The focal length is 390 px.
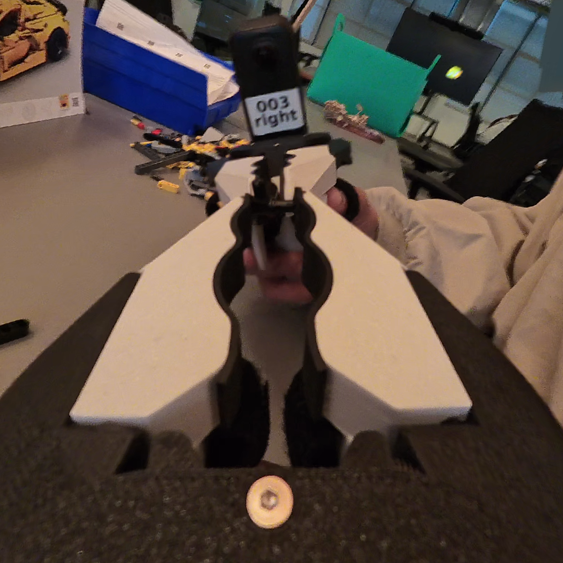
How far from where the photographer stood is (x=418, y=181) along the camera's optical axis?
1.120 meters

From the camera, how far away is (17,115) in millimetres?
412

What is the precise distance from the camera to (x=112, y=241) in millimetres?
326

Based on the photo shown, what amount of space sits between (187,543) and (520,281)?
14.23 inches

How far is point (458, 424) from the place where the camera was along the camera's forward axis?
0.220 feet

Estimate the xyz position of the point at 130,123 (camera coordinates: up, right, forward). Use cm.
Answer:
(24.0, -22.5, 54.4)

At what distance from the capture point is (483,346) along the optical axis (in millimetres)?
79

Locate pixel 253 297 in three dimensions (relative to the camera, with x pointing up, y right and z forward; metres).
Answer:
(-0.008, -0.025, 0.344)

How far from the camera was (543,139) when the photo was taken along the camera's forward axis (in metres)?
1.167

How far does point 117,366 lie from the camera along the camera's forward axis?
0.074 metres

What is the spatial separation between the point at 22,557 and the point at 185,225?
359 mm

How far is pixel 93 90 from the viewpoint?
1.902 ft

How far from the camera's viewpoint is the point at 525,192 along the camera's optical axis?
2605 millimetres

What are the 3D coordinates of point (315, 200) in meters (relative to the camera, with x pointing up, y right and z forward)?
(0.028, 0.011, 0.124)
